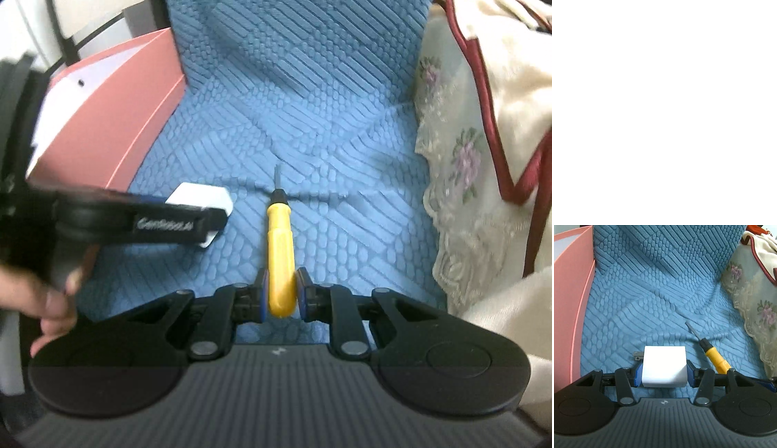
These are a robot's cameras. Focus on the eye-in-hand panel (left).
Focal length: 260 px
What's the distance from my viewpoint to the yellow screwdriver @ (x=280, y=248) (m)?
0.154 metres
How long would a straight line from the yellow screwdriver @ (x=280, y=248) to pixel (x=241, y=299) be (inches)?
2.5 inches
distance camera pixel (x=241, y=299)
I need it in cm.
9.3 centimetres
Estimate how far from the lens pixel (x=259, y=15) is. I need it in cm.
24.2 centimetres
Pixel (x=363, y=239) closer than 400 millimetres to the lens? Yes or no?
Yes
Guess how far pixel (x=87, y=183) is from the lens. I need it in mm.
197 millimetres
